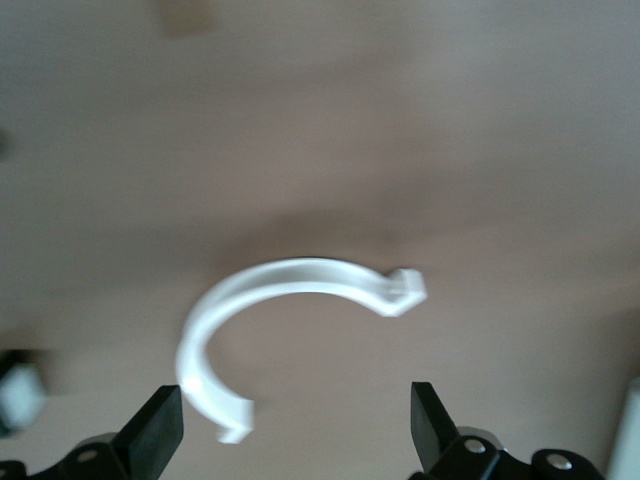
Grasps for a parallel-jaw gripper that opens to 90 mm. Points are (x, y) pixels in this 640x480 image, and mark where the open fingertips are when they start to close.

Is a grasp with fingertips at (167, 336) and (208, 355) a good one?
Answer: No

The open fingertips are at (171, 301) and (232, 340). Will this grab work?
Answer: Yes

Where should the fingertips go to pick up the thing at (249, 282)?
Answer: [[193, 294], [235, 317]]

